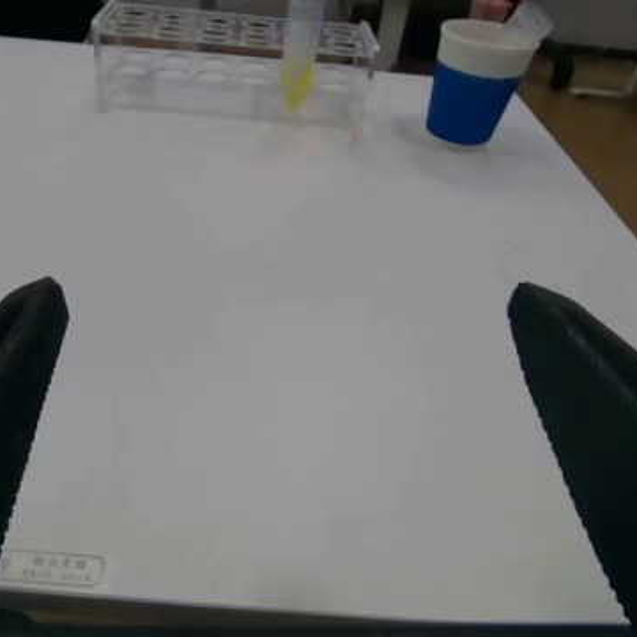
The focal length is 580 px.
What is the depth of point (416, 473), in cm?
25.7
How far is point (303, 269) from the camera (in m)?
0.36
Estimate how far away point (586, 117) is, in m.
2.51
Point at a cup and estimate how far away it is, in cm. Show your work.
Pixel: (487, 52)
Endpoints: (433, 76), (514, 89)
Apparent size = √((514 - 433)² + (89 - 76)²) = 82 px
Actual size ≈ 6.5 cm
Distance = focal length · actual size / apparent size = 580 · 6.5 / 82 = 46.0 cm
